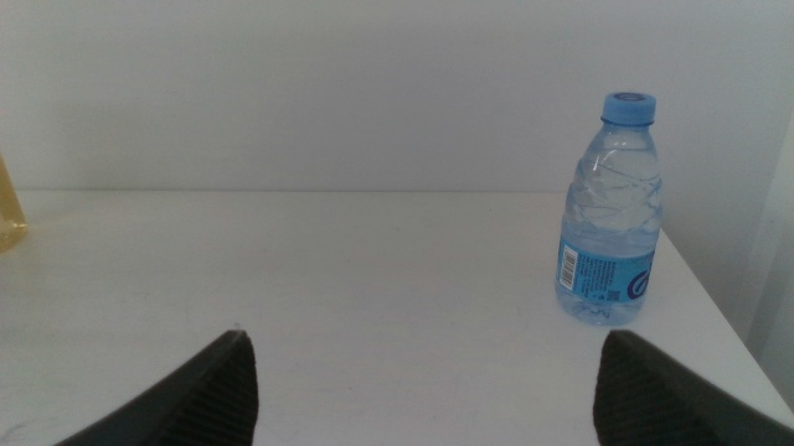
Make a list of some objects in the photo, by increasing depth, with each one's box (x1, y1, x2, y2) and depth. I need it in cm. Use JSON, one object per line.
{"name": "clear plastic water bottle", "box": [556, 93, 662, 326], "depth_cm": 37.6}
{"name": "yellow translucent object", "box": [0, 157, 27, 251], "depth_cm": 56.6}

